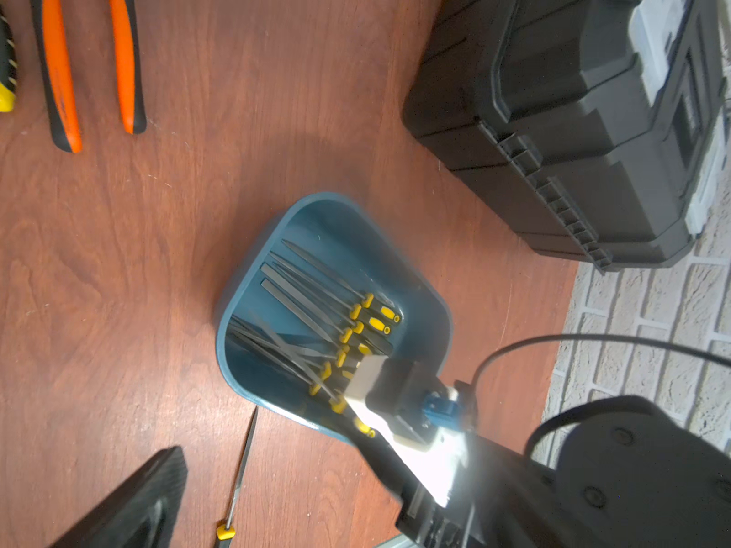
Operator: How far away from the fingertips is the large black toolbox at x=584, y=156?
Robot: 32 centimetres
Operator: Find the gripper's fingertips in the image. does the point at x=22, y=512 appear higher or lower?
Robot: lower
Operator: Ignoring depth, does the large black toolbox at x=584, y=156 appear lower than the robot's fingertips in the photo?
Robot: no
